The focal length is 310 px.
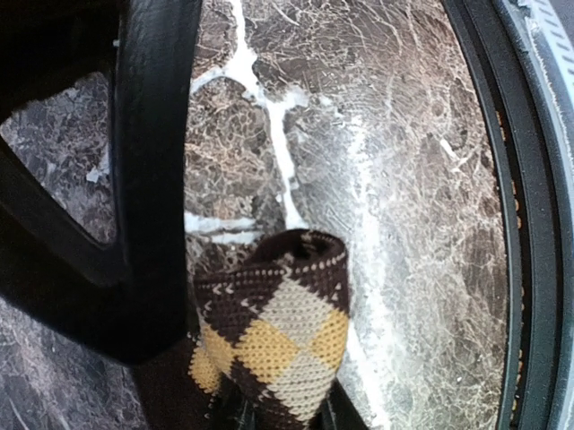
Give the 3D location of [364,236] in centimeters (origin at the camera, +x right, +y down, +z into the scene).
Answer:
(3.1, 0.8, 11.1)

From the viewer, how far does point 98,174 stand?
4.30 inches

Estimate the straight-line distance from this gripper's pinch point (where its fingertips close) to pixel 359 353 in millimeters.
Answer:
32

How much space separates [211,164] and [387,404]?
0.12m

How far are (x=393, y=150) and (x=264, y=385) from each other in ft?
0.32

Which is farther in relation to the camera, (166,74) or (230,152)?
(230,152)

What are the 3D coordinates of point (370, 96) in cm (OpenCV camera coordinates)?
(3.8, -5.0, 11.8)

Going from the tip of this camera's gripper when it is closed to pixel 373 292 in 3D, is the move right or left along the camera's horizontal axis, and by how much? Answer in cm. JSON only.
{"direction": "right", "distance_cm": 3.3}

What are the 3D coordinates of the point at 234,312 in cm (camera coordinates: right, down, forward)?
(-1.1, 2.2, 6.9)

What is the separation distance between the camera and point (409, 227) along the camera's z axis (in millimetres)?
112

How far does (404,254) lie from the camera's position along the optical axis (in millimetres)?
111

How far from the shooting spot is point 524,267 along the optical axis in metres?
0.11

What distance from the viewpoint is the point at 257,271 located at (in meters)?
0.07

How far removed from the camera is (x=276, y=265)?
6.7 centimetres

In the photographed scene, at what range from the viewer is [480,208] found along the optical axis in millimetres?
115

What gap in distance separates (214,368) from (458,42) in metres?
0.19

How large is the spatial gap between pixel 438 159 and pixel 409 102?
2.8cm

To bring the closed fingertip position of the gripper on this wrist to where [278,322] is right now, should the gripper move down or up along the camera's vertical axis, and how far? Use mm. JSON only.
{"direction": "up", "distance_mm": 28}

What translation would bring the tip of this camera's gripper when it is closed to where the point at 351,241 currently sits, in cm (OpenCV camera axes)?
(2.4, -4.3, 2.0)

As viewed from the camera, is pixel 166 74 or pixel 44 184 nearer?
pixel 166 74

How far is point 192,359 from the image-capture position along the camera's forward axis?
0.302ft

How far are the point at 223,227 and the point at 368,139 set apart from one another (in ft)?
0.21

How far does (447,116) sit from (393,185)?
0.148 ft

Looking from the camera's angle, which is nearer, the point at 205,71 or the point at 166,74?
the point at 166,74

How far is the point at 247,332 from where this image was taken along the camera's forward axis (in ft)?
0.22
